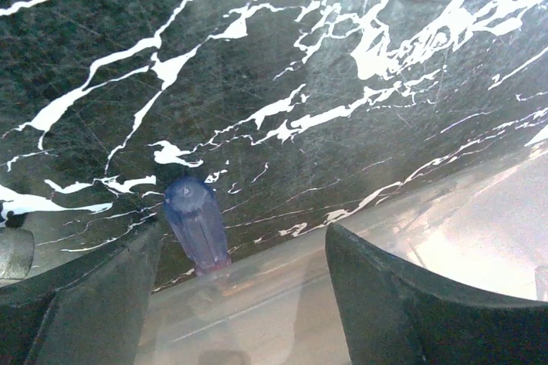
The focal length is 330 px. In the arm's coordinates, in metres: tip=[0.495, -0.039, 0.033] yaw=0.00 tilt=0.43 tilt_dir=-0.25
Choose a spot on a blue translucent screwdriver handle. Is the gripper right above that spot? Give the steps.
Blue translucent screwdriver handle: at (194, 220)
Going straight down, the gripper lands at: (227, 200)
Offset right in the picture ≈ -0.018 m
Offset up in the picture ≈ 0.018 m, ignoring height (the point only appears below the landing spot because of the viewpoint)
Picture right, in the arm's axes = (cos(yaw), sin(yaw)) = (cos(0.00), sin(0.00)) = (1.000, 0.000)
Picture up, in the arm's axes = (-sin(yaw), cos(yaw)) = (0.000, 1.000)
Move = offset right × picture right + offset up × picture up = -0.018 × (1.000, 0.000) + 0.018 × (0.000, 1.000) = (-0.018, 0.018) m
Goal = tip + move = (0.495, -0.039) + (-0.018, 0.018) = (0.477, -0.021) m
Distance to move = √((-0.018)² + 0.018²) = 0.025 m
Lined up (within 0.02 m)? 0.025 ≥ 0.02, so no
